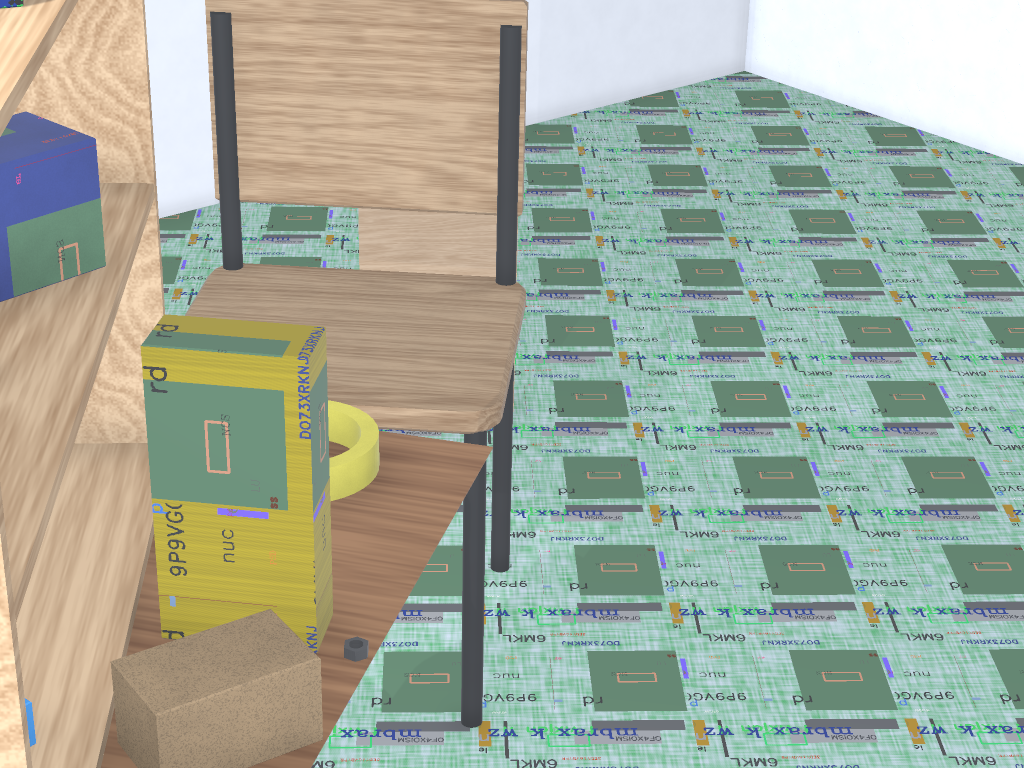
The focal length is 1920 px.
Which is further into the scene, the box seen at x=239, y=473 or the surface at x=109, y=517? -> the surface at x=109, y=517
How far are the nut seen at x=356, y=649 and the box seen at x=239, y=473 from each other? Measure in m. -> around 0.12 m
How far into the scene is the nut seen at x=356, y=649, counting from the camera? Measure in m. -> around 1.04 m
How far off is the surface at x=531, y=142 from whoever took this picture? Measure in m. -> around 4.53 m
Depth reading at the surface at x=375, y=460? Measure in m. -> around 1.22 m
What distance is the surface at x=93, y=579 from the camera at? Measure in m. -> around 1.10 m
